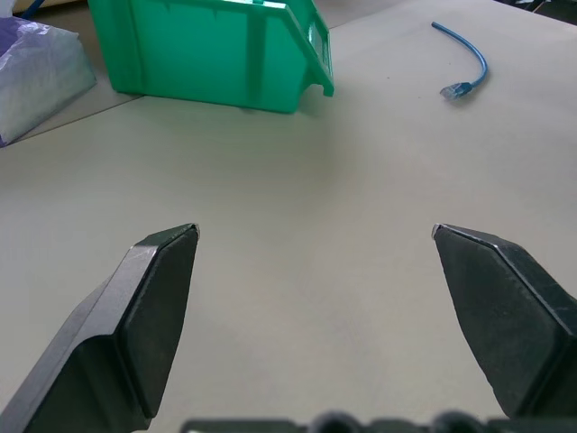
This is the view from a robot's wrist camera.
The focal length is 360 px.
<question>Taking depth into account, what's the distance between the spot at <546, 307> and the spot at <517, 414>? No need to be exact. Spell it out.</question>
<answer>two centimetres</answer>
<question>Quick one: depth of the spot at <132, 348>? No need to be exact. Spell it out.</question>
<answer>six centimetres</answer>
<question>Say whether the spot at <331, 327> is located less than 30 centimetres from the camera that shot this.</question>
<answer>yes</answer>
<question>Is the spot at <435, 110> or the spot at <109, 303> the nearer one?</question>
<answer>the spot at <109, 303></answer>
<question>Tell me the distance from the viewpoint to the spot at <412, 381>. No need to be exact. Spell it out.</question>
<answer>fifteen centimetres</answer>
